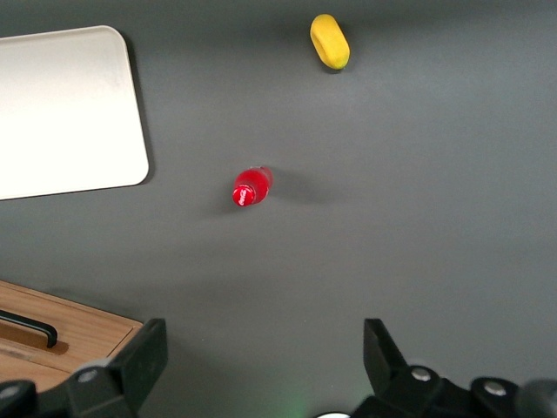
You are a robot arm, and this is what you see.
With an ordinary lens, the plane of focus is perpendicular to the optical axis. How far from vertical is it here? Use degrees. 78
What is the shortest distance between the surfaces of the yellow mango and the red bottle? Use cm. 19.1
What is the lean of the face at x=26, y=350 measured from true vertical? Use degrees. 1
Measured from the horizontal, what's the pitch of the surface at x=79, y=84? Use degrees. 1
